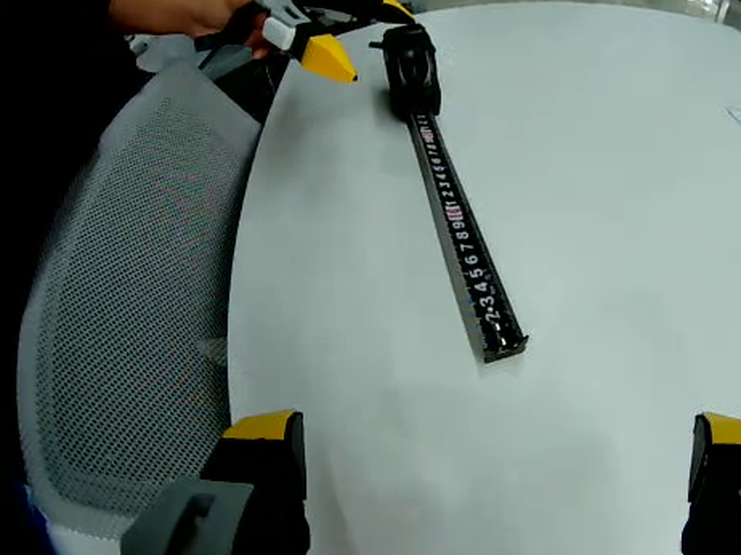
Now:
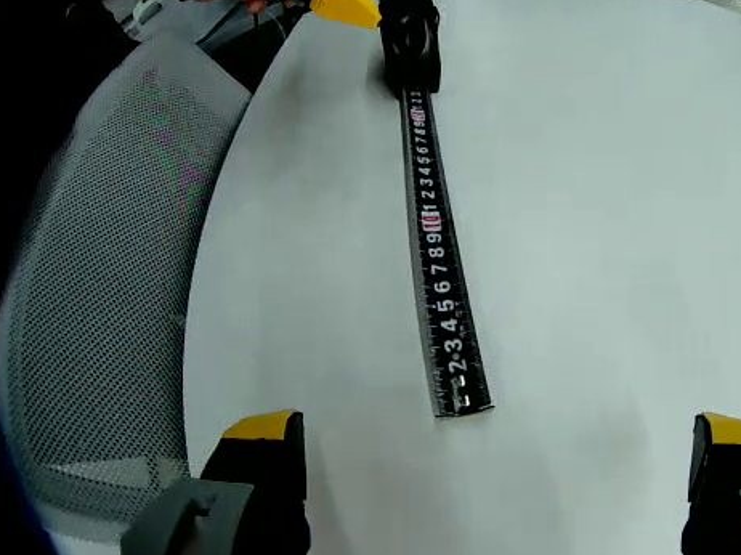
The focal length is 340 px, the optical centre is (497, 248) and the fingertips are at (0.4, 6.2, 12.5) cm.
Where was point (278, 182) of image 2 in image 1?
[297, 202]
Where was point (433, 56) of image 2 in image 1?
[434, 85]
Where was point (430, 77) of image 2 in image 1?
[432, 103]
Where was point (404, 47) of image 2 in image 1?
[411, 77]
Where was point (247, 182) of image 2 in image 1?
[268, 204]
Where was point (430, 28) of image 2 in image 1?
[430, 59]
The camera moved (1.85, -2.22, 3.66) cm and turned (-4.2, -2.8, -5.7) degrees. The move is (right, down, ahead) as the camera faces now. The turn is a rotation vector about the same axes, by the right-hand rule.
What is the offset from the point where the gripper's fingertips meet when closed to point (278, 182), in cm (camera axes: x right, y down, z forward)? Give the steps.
In image 1: (297, 202)
Lens distortion: too large to triangulate
Depth: about 20.7 cm
Right of the camera: about -16.0 cm
Down from the camera: about -4.9 cm
From the fingertips = (right, down, depth) - fingertips = (-16.0, -4.9, 20.7) - (0.4, 6.2, 12.5) = (-16.4, -11.1, 8.2) cm
Would closing now pinch that exact spot? no
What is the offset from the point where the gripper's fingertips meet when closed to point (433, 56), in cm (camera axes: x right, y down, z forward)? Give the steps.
In image 1: (434, 85)
Lens distortion: too large to triangulate
Depth: about 24.0 cm
Right of the camera: about -5.2 cm
Down from the camera: about -15.5 cm
From the fingertips = (right, down, depth) - fingertips = (-5.2, -15.5, 24.0) - (0.4, 6.2, 12.5) = (-5.6, -21.7, 11.5) cm
Would closing now pinch that exact spot? no
